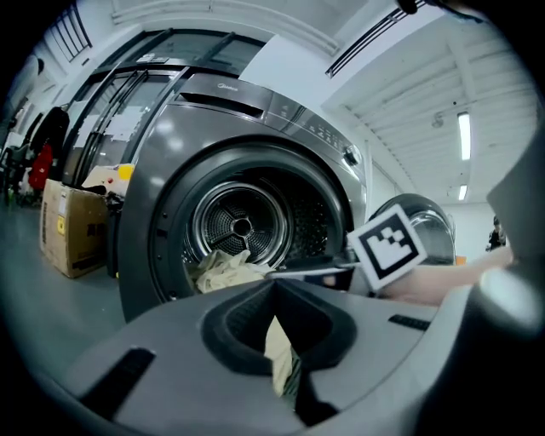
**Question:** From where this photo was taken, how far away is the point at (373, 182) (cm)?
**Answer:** Approximately 213.9 cm

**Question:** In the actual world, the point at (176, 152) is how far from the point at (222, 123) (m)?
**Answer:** Approximately 0.095 m

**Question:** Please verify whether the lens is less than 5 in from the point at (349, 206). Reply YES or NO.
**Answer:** NO

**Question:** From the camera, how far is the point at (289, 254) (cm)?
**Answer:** Approximately 72.6 cm

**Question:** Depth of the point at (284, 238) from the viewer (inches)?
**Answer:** Approximately 29.5 in

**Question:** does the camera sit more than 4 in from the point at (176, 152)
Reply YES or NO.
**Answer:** YES

